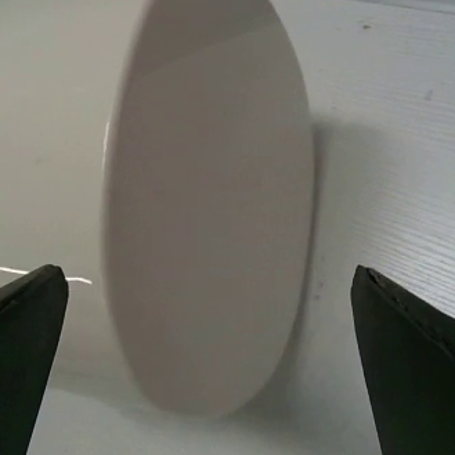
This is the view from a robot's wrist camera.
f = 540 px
Which way is the cylinder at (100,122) from the fingertips, left or right, and how far? Give it in cm.
3.9 to the left

How much distance separates the camera from the cylinder? Give it in cm. Number only.
18.7

